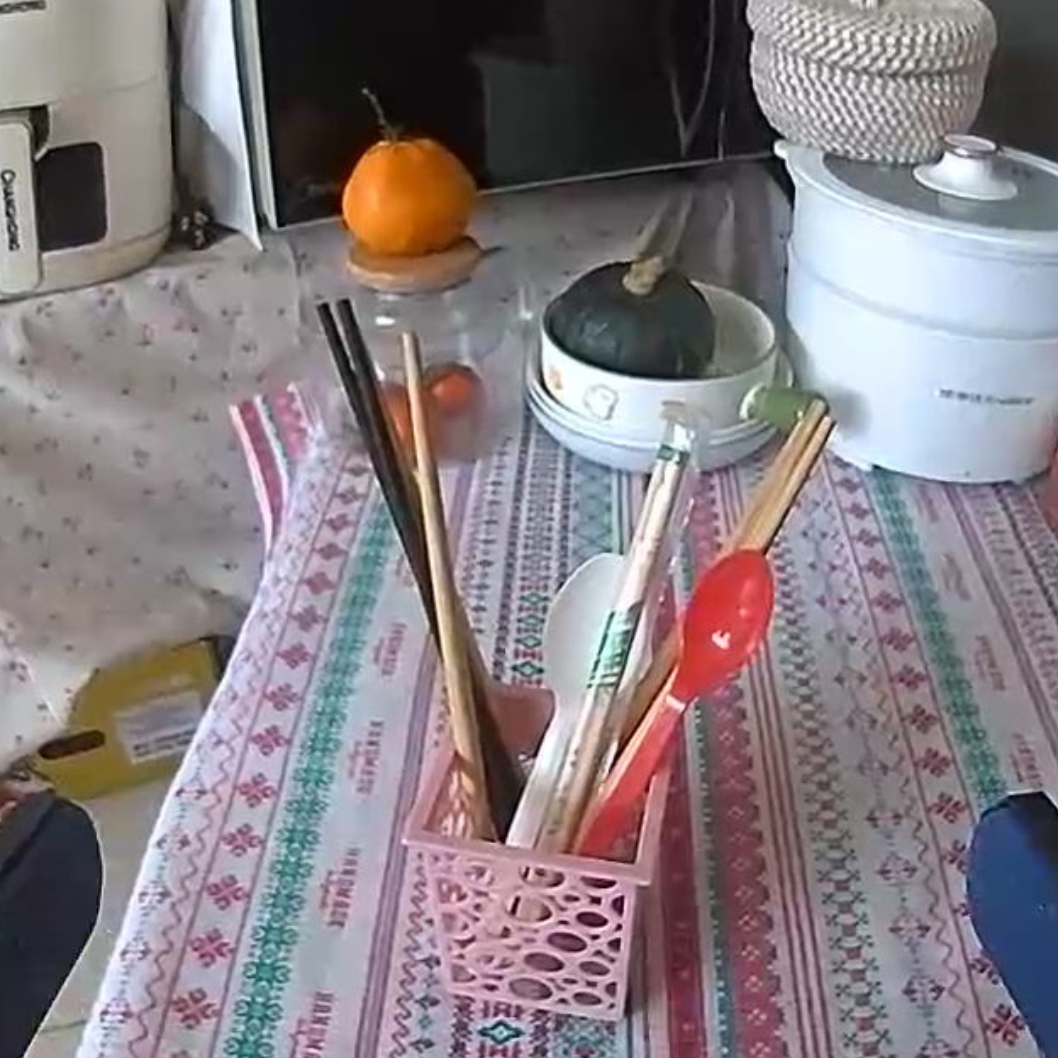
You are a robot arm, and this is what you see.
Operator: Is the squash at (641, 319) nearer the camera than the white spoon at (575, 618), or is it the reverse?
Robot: The white spoon.
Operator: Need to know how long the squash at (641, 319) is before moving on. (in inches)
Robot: 4.1 inches.
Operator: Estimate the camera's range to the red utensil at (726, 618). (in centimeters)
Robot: 31.8 centimeters.
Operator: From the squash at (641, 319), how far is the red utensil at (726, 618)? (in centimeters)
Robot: 33.7 centimeters.
